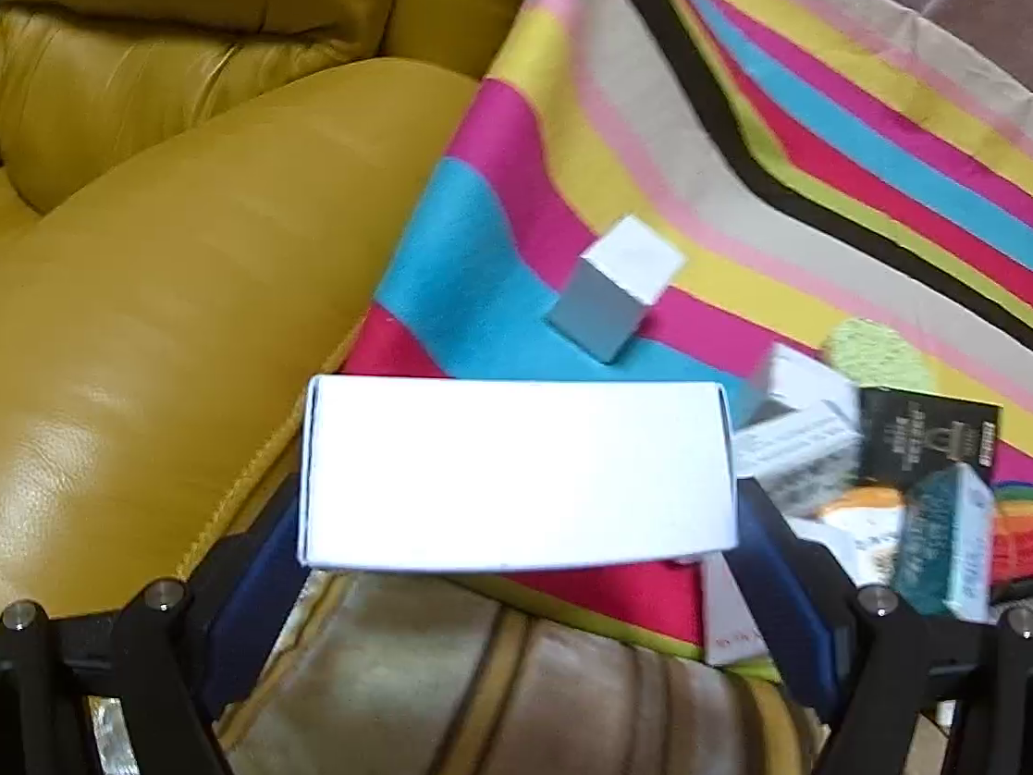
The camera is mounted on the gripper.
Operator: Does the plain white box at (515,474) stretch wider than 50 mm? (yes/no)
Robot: No.
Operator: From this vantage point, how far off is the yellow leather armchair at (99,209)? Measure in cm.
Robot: 20.0 cm.
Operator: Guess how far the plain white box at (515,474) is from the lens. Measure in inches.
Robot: 3.8 in.
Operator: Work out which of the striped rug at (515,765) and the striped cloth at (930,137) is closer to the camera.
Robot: The striped rug.
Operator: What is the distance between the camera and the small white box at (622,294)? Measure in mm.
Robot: 216 mm.
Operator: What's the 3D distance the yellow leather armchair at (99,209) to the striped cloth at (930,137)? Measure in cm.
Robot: 69.1 cm.
